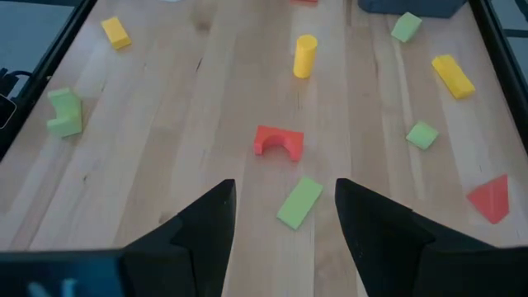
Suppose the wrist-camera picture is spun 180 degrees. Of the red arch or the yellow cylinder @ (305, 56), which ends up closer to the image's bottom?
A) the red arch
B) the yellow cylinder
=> B
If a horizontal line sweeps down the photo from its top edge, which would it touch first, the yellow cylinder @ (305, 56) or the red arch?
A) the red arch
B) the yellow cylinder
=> B
